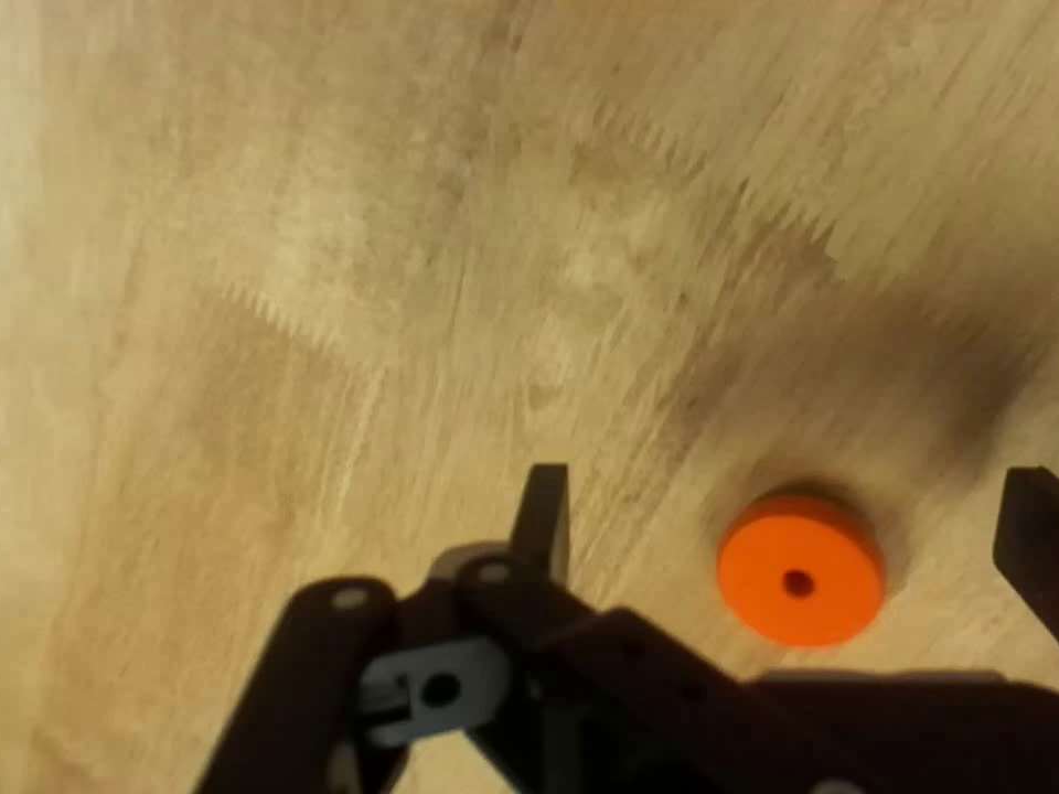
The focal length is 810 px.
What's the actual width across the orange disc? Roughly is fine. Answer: roughly 4cm
